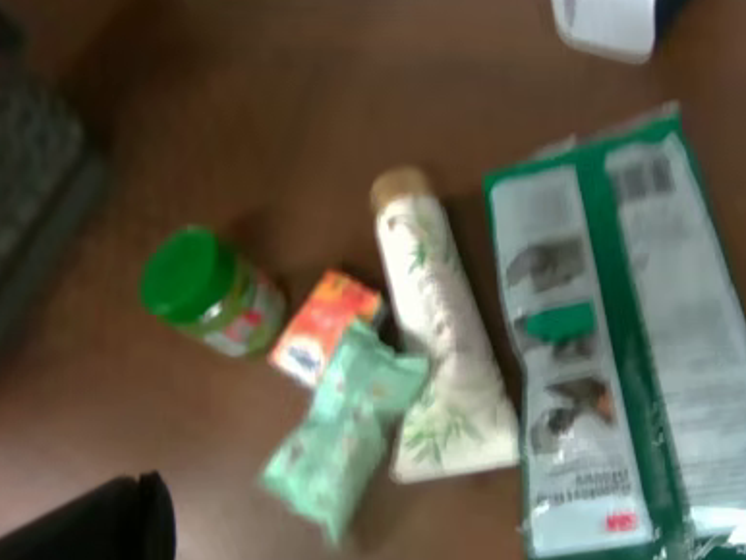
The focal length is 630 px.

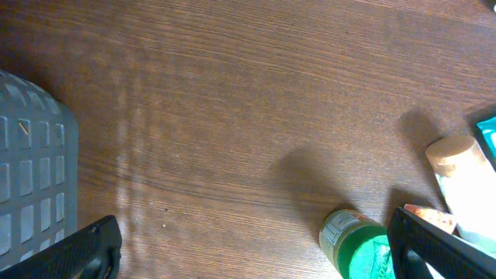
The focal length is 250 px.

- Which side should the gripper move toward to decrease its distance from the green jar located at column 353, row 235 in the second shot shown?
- Right
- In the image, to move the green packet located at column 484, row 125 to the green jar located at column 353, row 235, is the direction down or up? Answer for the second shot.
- Down
